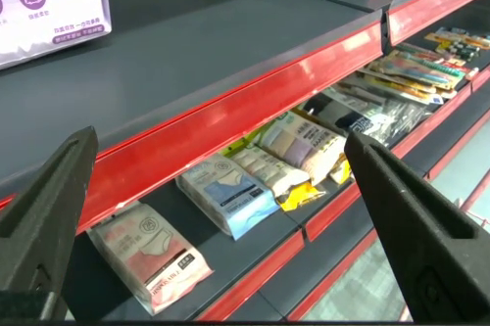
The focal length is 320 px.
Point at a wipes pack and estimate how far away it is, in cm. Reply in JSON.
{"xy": [229, 194], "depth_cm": 65.4}
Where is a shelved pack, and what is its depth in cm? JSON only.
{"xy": [157, 262], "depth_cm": 55.1}
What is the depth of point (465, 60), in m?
1.136
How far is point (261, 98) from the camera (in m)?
0.273
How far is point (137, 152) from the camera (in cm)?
21.4
